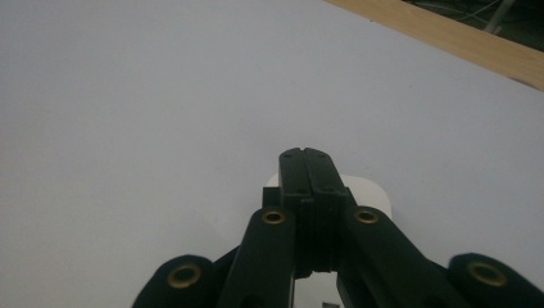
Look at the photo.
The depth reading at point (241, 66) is 26 cm.
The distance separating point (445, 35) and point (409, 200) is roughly 22 cm.
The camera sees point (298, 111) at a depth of 23 cm.
